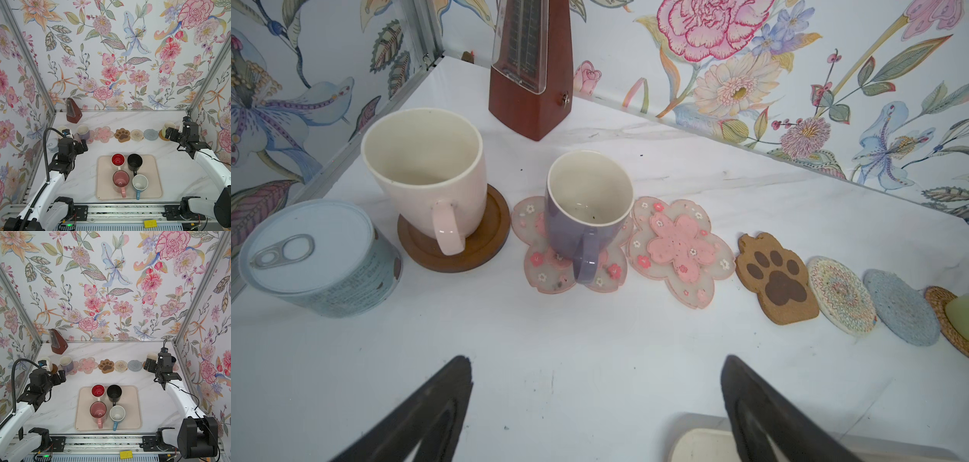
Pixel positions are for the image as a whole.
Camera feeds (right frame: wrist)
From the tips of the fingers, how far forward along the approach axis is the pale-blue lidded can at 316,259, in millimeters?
Approx. 100 mm.
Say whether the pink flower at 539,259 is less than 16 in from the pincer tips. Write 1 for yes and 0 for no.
1
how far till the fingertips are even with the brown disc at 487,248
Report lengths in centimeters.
About 17.6 cm, forward only.
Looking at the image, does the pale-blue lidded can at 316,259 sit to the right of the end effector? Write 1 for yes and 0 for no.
0
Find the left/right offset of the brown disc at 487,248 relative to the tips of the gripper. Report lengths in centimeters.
Roughly 11.3 cm left.
